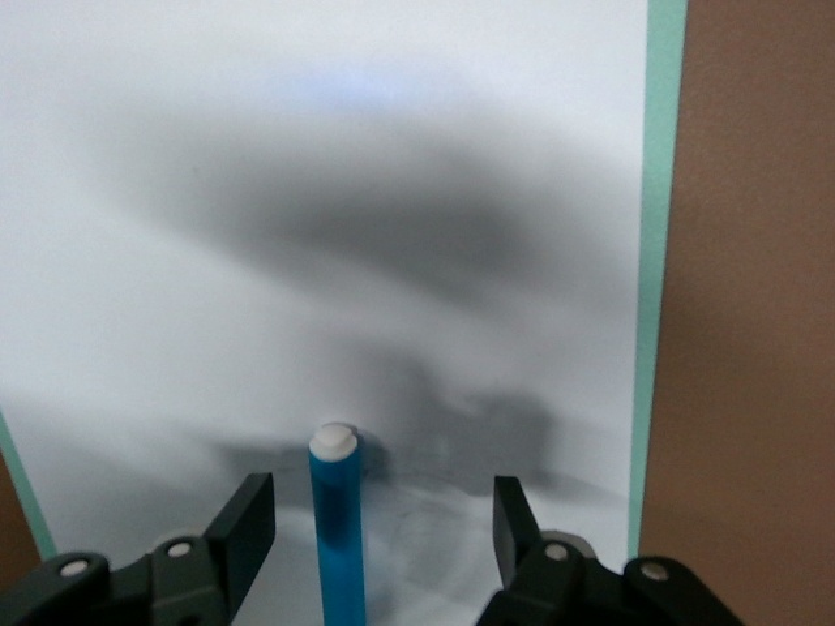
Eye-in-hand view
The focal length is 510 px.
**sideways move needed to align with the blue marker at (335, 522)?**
1.7 centimeters to the left

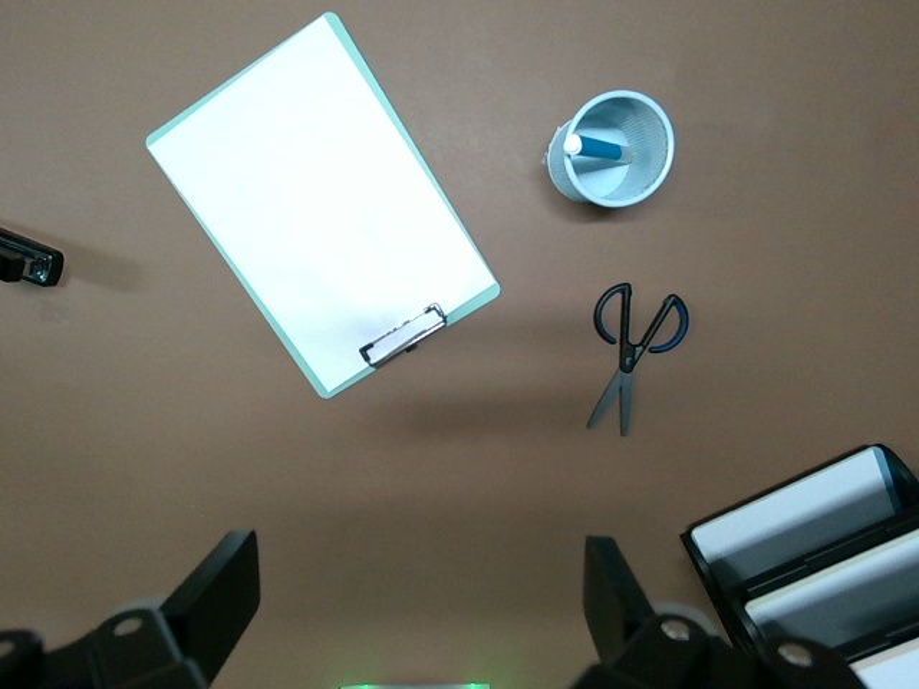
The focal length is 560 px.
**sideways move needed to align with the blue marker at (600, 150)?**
13.0 centimeters to the right

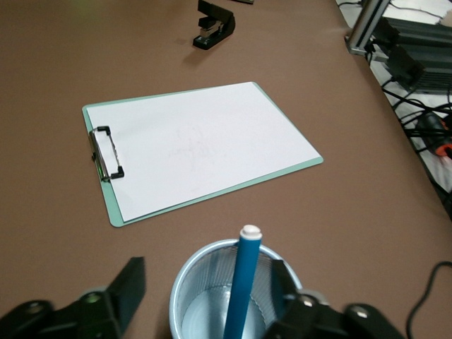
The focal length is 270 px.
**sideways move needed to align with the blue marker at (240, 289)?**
2.0 centimeters to the right

